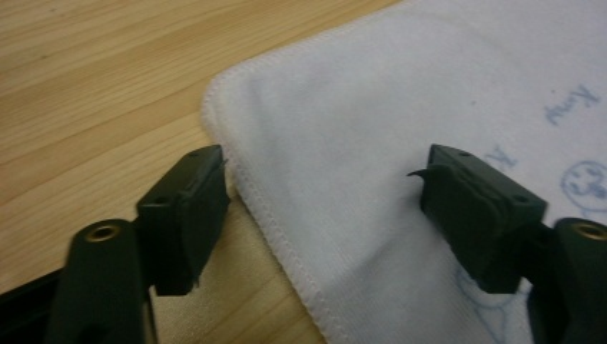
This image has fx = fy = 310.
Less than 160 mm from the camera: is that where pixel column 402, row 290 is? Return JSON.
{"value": true}
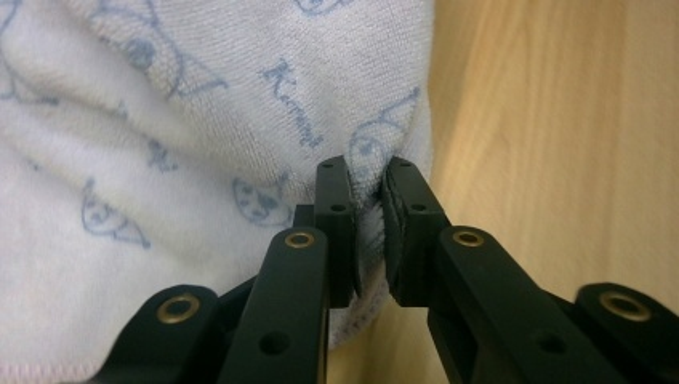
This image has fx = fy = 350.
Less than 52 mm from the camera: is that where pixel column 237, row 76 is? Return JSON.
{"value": false}
